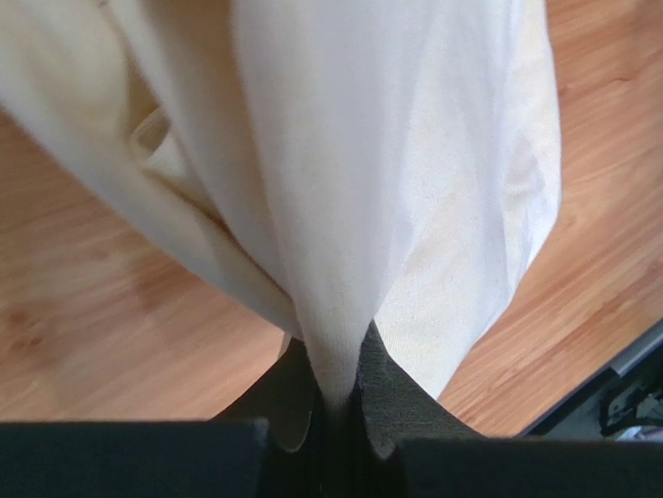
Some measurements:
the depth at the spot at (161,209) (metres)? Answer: The spot at (161,209) sits about 0.18 m away.
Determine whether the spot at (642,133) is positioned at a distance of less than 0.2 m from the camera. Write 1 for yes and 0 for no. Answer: 0
